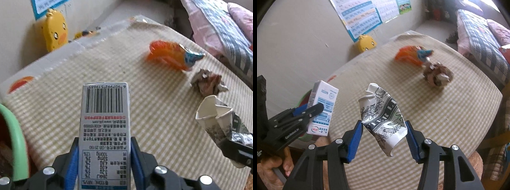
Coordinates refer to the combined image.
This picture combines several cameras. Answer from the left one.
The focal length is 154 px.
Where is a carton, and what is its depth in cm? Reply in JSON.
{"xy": [104, 143], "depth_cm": 10.7}
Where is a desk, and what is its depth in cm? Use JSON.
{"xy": [156, 126], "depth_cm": 25.7}
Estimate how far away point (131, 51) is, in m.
0.366
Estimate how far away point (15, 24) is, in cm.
46.7
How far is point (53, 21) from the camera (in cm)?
59.1
